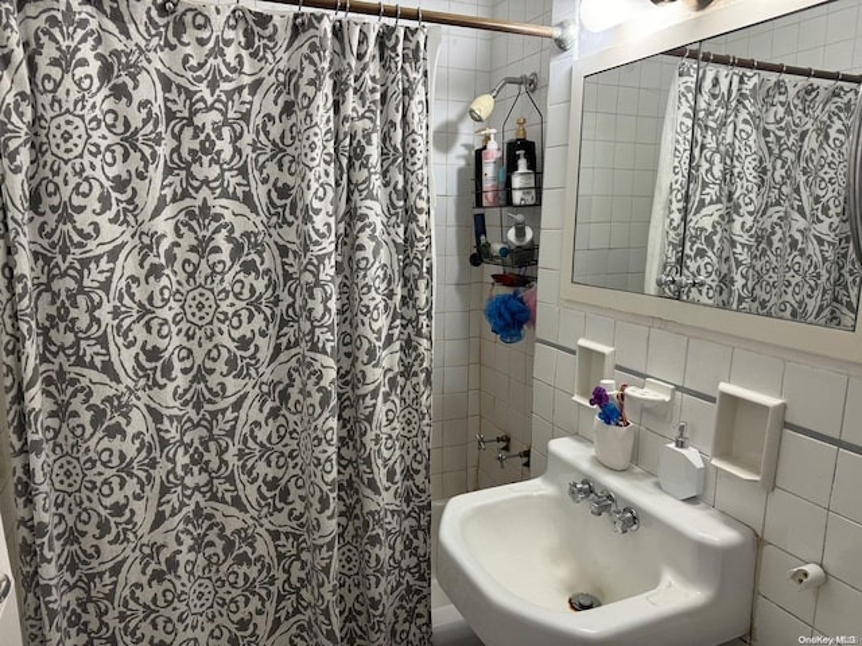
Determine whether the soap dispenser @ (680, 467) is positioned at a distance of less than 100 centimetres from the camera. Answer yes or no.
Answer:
no
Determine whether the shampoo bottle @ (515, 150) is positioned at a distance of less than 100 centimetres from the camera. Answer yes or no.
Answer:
no
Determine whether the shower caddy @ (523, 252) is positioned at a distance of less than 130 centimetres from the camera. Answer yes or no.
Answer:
no
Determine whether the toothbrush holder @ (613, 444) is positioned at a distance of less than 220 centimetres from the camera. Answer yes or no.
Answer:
yes
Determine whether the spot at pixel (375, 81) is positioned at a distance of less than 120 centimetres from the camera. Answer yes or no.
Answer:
no
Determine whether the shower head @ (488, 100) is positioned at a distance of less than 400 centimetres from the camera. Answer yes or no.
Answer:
yes
